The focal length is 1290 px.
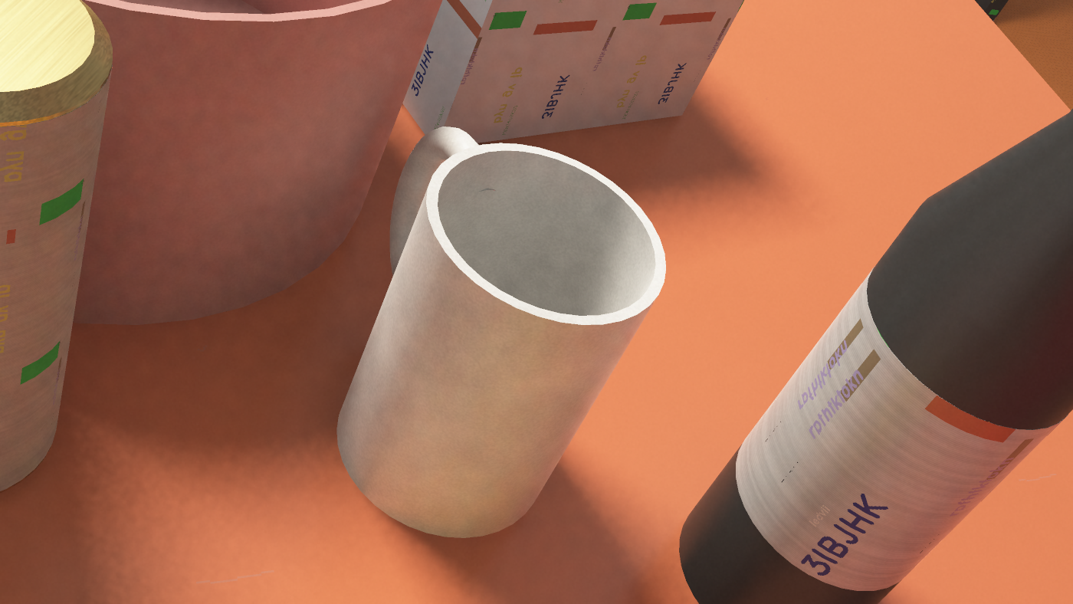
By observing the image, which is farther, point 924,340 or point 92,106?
point 924,340

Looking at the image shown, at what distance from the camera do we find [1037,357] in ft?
0.96

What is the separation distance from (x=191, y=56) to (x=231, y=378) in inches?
4.27

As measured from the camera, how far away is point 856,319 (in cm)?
32.7

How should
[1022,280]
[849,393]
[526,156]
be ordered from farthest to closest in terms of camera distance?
[526,156], [849,393], [1022,280]

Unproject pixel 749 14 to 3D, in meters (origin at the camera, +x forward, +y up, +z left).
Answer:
(0.661, 0.148, -0.109)

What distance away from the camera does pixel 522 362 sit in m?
0.32

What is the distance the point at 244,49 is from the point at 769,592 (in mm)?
207

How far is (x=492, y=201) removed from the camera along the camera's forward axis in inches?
14.31

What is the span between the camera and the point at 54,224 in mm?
270

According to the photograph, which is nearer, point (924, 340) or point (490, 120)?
point (924, 340)

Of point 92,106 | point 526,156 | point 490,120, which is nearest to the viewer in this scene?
point 92,106

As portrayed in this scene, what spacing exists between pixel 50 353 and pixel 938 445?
0.707 feet

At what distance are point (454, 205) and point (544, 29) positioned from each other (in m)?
0.14

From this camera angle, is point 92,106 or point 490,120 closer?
point 92,106

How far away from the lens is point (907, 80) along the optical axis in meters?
0.67

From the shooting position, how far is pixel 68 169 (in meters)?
0.26

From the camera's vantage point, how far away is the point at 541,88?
501 mm

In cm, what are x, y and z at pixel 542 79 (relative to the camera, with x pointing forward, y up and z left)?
(49.7, 8.6, -0.2)

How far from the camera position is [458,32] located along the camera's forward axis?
1.532 feet

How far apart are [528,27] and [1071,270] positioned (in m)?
0.24

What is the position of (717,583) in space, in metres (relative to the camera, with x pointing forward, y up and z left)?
(0.380, -0.083, -0.054)

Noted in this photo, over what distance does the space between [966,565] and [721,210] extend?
6.82 inches
